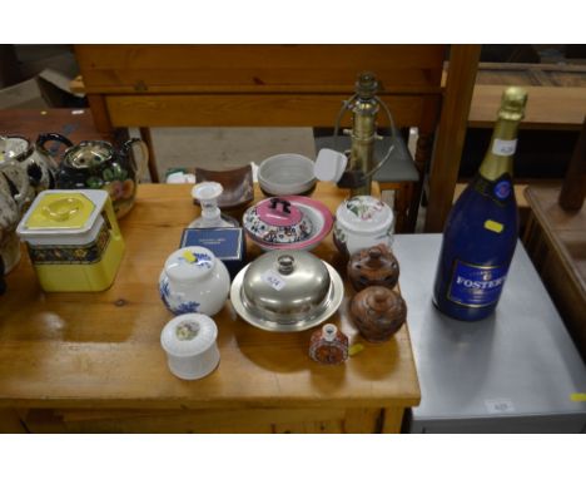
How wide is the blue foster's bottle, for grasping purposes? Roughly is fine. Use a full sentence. The span of the blue foster's bottle from edge to edge is 0.1 m.
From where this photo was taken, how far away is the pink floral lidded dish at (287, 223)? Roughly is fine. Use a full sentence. The scene depth at the pink floral lidded dish at (287, 223) is 1.4 m.
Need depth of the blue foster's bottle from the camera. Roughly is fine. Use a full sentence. The depth of the blue foster's bottle is 1.3 m.
